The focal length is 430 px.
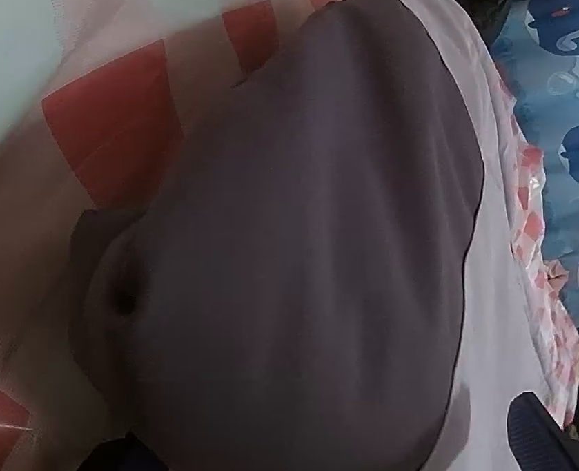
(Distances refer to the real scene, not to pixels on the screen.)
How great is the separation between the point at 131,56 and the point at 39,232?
5.9 centimetres

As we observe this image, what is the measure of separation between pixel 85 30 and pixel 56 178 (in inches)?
1.55

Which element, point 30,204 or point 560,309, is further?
point 560,309

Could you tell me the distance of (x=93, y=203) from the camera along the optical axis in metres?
0.105

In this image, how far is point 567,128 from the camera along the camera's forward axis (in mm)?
1009

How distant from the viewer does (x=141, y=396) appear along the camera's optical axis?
0.069 metres

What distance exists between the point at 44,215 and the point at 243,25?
0.404 feet

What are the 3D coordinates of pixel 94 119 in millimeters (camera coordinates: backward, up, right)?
(-106, 32, -54)

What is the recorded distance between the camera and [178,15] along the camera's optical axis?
13.1 centimetres

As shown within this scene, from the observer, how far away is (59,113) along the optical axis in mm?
94

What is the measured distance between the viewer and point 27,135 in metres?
0.086

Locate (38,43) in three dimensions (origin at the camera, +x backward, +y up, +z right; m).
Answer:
(-0.080, 0.046, -0.059)

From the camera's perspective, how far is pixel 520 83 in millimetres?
990

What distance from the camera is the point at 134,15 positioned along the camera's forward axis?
0.365ft

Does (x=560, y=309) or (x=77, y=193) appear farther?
(x=560, y=309)

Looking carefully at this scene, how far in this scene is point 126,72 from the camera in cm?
11.5

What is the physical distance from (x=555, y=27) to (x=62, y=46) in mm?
1197

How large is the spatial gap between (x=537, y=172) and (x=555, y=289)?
25.02 inches

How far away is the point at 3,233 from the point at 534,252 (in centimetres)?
107.4

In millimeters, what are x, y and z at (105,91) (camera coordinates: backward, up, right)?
(-108, 41, -52)
